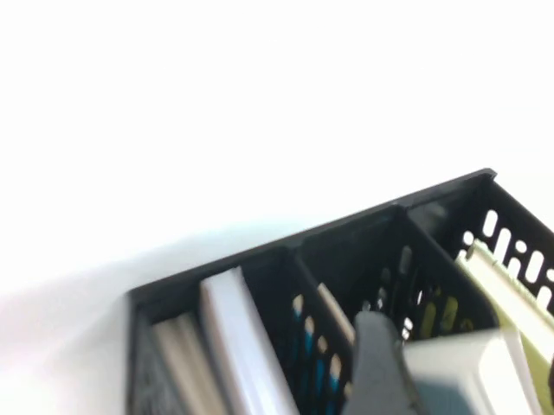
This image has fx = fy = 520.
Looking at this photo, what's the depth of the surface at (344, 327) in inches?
10.9 inches
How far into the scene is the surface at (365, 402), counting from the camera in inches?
3.0 inches
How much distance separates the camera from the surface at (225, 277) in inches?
11.1 inches
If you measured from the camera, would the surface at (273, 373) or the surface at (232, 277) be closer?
the surface at (273, 373)
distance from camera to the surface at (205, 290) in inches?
10.9 inches
